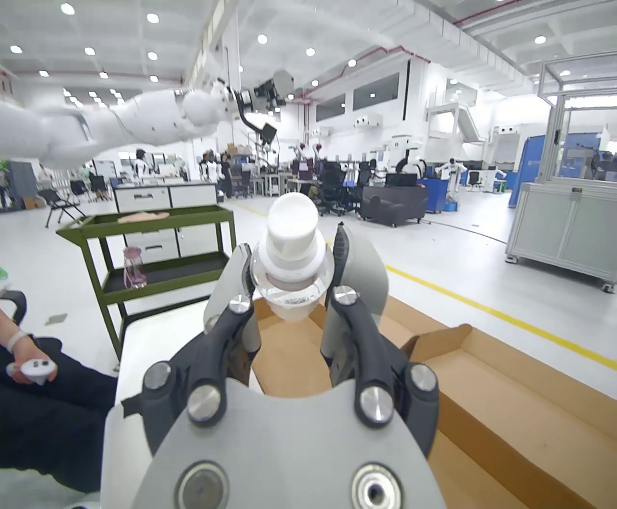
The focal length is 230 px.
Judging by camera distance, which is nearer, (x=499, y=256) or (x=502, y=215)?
(x=499, y=256)

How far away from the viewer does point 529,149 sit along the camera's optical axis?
3.41 m

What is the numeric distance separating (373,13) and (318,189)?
275.0 centimetres

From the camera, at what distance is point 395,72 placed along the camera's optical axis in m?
5.31

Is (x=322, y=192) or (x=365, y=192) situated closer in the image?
(x=365, y=192)

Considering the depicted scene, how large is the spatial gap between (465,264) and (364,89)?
576.4 cm

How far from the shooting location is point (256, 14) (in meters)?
3.81

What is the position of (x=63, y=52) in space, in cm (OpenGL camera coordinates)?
(-518.9, 420.3, -436.0)

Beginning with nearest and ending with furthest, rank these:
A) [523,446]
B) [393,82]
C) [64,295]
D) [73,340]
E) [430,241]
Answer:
[523,446], [73,340], [64,295], [430,241], [393,82]

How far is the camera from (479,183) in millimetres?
5136

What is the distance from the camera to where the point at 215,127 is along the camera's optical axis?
0.61 metres

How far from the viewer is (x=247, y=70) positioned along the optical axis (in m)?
5.79

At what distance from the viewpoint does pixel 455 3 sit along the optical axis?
307.9 centimetres

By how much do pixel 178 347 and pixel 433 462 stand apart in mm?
536

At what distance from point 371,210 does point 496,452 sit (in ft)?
12.20

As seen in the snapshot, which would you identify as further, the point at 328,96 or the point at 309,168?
the point at 328,96

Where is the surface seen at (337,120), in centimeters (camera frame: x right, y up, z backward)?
(97.3, 347.3, -633.6)

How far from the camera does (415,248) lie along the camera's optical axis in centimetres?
261.2

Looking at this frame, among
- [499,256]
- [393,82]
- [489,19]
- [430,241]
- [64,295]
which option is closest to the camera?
[64,295]

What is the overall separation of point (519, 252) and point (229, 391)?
9.507 ft

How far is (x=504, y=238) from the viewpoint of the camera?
283.2 centimetres

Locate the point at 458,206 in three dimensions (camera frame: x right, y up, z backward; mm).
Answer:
(3001, 754, -4326)

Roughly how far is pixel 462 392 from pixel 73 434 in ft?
2.59
